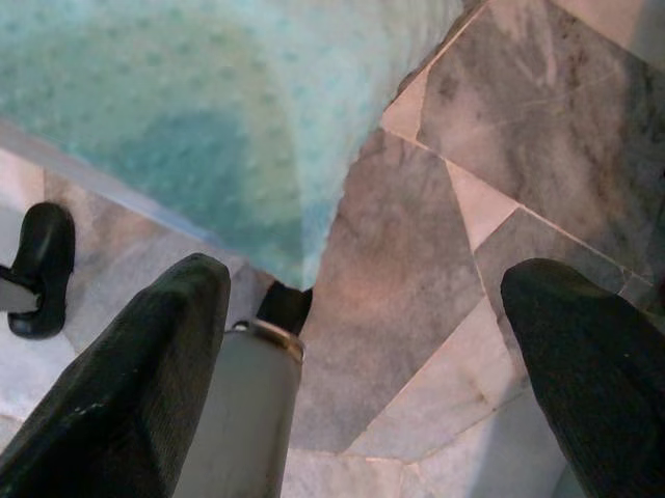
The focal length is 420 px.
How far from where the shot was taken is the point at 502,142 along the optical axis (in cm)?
65.9

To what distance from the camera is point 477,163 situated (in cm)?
65.5

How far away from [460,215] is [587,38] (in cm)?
35.3

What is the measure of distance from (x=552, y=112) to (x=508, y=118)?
74 mm

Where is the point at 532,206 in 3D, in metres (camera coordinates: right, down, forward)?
(0.317, -0.062, 0.665)

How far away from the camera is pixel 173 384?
0.068 m

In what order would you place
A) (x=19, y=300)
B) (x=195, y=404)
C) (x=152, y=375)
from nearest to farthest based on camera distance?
(x=152, y=375) → (x=195, y=404) → (x=19, y=300)

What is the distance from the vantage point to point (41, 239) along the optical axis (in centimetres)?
57.9

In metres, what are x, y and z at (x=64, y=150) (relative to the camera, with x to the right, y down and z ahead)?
(-0.151, -0.054, 0.236)

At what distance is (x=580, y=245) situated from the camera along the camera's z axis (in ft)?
2.210

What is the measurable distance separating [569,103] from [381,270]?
404 mm

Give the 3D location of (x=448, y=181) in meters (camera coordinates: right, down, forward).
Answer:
(0.179, -0.100, 0.651)

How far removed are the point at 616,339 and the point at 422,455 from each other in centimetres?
67.1

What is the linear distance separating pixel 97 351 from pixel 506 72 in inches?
28.75

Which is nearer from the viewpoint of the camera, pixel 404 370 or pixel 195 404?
pixel 195 404

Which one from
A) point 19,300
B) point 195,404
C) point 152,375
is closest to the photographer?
point 152,375

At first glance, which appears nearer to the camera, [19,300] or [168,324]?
[168,324]

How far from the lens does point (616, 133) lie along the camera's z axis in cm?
67.6

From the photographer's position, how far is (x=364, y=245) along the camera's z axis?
642mm

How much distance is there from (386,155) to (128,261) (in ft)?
1.362

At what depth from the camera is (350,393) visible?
2.098ft

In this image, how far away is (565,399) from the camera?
0.078 meters

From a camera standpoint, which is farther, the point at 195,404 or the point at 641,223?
the point at 641,223
